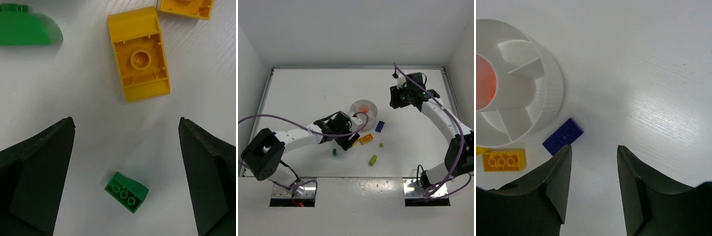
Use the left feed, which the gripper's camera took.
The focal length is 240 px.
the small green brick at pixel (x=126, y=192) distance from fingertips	8 cm
